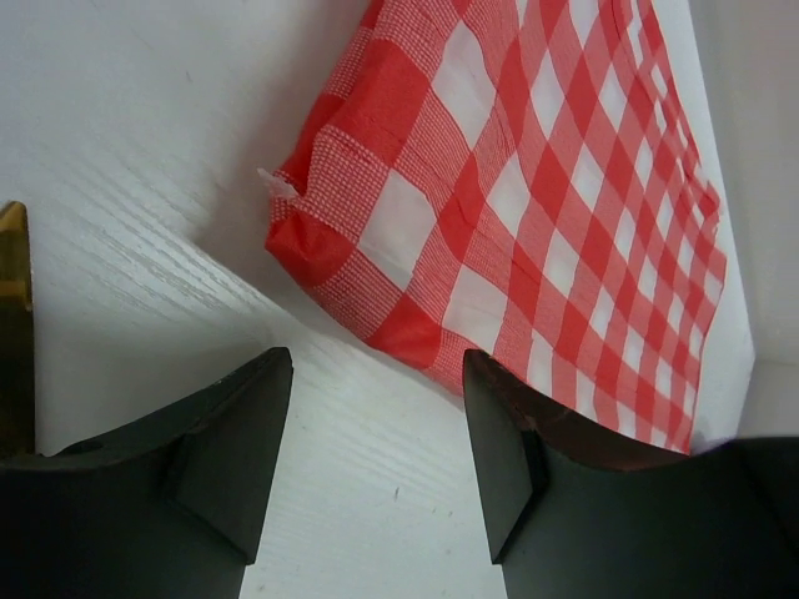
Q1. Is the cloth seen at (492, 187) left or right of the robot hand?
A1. Right

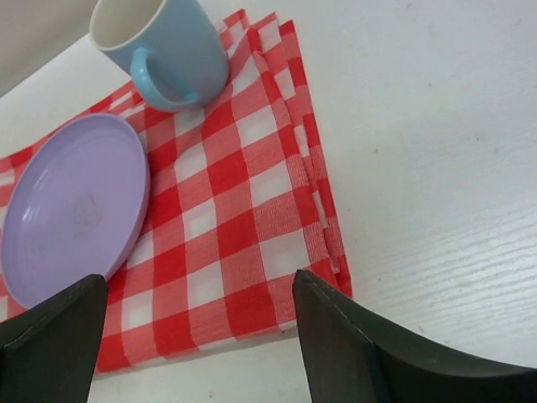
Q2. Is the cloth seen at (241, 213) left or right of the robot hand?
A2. Right

